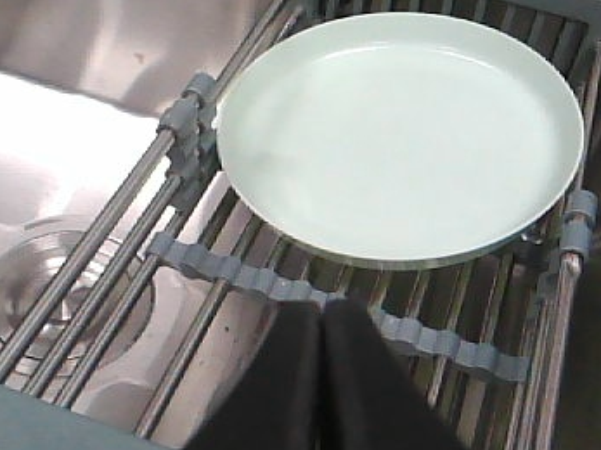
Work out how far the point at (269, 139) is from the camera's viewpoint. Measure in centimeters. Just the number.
43.0
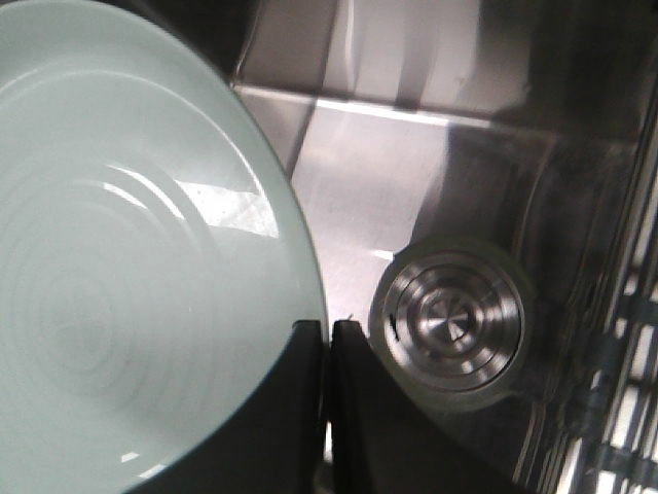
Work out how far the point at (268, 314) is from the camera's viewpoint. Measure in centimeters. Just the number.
14.0
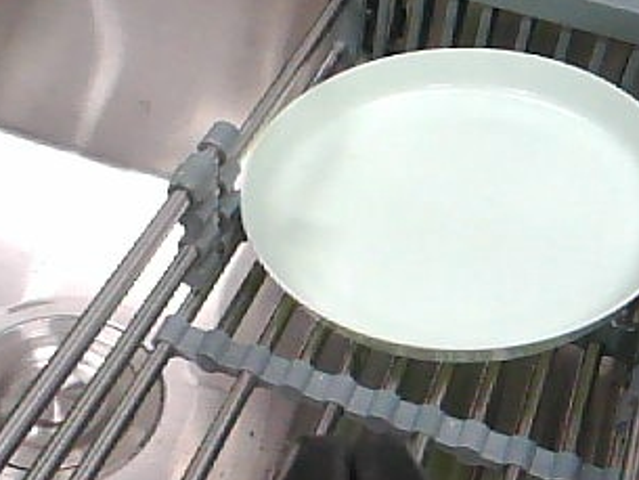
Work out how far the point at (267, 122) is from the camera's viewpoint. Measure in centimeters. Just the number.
43.1
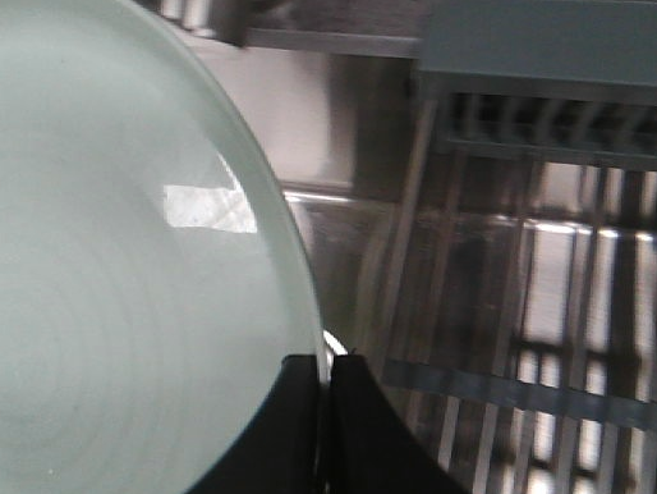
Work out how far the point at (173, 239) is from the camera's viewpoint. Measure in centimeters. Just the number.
14.6
